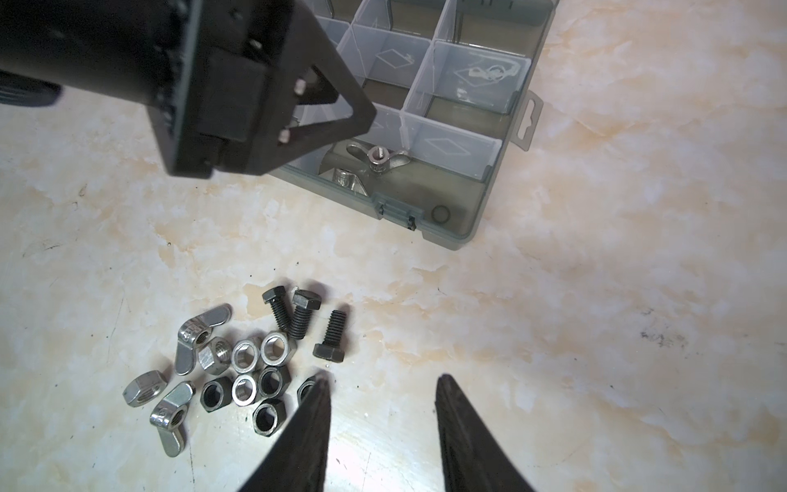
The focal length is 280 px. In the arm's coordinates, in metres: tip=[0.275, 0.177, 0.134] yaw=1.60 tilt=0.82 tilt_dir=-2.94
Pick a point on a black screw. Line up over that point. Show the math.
Black screw: pixel (271, 296)
Where the gripper would land: (409, 361)
Offset right in the image ≈ -0.107 m
Offset up in the image ≈ 0.046 m
Image right, in the arm's axes = (cos(yaw), sin(yaw)) = (cos(1.60), sin(1.60)) = (-0.029, 1.000)
Image up, in the arm's axes = (-sin(yaw), cos(yaw)) = (-1.000, -0.029)
Move = offset right · image right + offset up · image up = -0.107 · (-0.029, 1.000) + 0.046 · (-1.000, -0.029) = (-0.043, -0.108) m
New position = tip + move = (0.275, 0.177) + (-0.043, -0.108) = (0.232, 0.069) m
Length of the move = √((-0.043)² + (-0.108)²) = 0.116 m
Lined up before moving (within 0.02 m)? 0.116 ≥ 0.02, so no
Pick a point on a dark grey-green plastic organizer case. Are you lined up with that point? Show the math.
Dark grey-green plastic organizer case: pixel (441, 60)
Where the gripper would land: (409, 361)
Offset right in the image ≈ 0.039 m
Offset up in the image ≈ 0.213 m
Image right, in the arm's axes = (cos(yaw), sin(yaw)) = (cos(1.60), sin(1.60)) = (-0.029, 1.000)
Image up, in the arm's axes = (-sin(yaw), cos(yaw)) = (-1.000, -0.029)
Move = offset right · image right + offset up · image up = 0.039 · (-0.029, 1.000) + 0.213 · (-1.000, -0.029) = (-0.214, 0.033) m
New position = tip + move = (0.275, 0.177) + (-0.214, 0.033) = (0.061, 0.210) m
Length of the move = √((-0.214)² + 0.033²) = 0.217 m
Lined up (within 0.02 m)? 0.217 ≥ 0.02, so no
